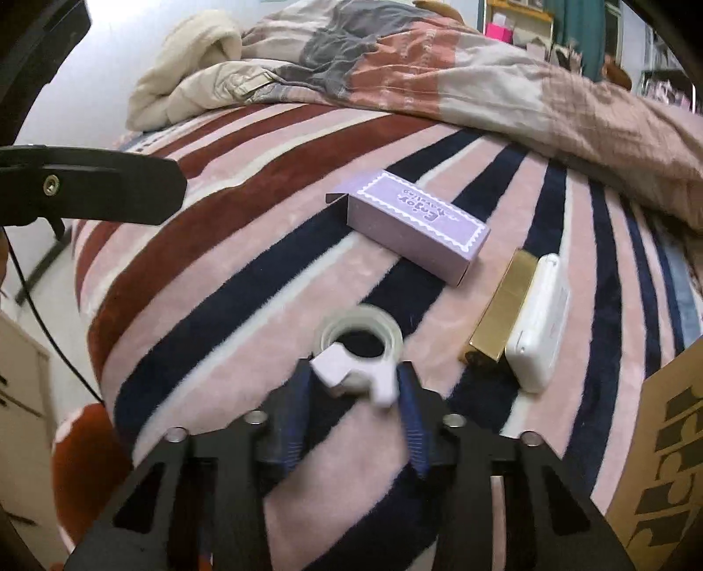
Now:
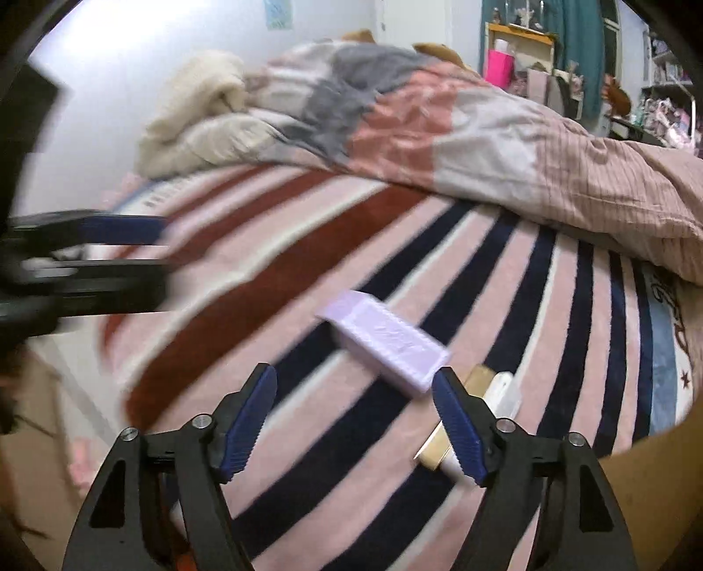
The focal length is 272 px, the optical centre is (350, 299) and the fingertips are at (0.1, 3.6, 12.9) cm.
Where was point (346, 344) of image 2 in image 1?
[359, 224]
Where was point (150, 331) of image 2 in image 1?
[126, 246]
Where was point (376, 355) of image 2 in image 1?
[402, 221]
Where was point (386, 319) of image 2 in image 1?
[408, 189]
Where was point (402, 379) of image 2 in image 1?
[437, 247]
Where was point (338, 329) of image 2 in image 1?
[351, 201]
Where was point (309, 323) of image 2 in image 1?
[313, 209]
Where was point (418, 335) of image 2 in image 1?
[448, 206]
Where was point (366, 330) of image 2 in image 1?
[385, 198]
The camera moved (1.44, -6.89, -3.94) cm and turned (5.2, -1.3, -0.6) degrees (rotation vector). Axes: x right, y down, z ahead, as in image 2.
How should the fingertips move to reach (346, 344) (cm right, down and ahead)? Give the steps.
Match in image 1: (359, 224)
Lens distortion: small
With the camera's turn undone = (359, 224) rotated by (-5.2, 1.3, 0.6) degrees = (366, 250)
Shift in y = 250 - 344 = -94 px
Pixels from centre = 250 - 299 = -49 px
Depth = (focal length * move down - pixels from centre * move ahead) / shift = (272 * (-6.89) - (-49) * (-3.94)) / (-94) = (-1874.08 - 193.06) / (-94) = -2067.14 / (-94) = 22.0 cm
Right of the camera = (x - centre x) * depth / focal length = (346 - 350) * 22.0 / 272 = -0.3 cm
Down from the camera = (y - centre y) * depth / focal length = (344 - 299) * 22.0 / 272 = 3.6 cm
From the fingertips = (right, down, depth) - fingertips = (-0.3, 3.6, 22.0) - (0.1, 3.6, 12.9) = (-0.4, 0.0, 9.1) cm
Between the fingers? no
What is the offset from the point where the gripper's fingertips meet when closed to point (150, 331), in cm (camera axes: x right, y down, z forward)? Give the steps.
Match in image 1: (126, 246)
Lens distortion: too large to triangulate
Depth by eye: about 23.2 cm
Right of the camera: about -21.5 cm
Down from the camera: about 3.4 cm
From the fingertips = (right, down, depth) - fingertips = (-21.5, 3.4, 23.2) - (0.1, 3.6, 12.9) = (-21.6, -0.2, 10.3) cm
Between the fingers? no
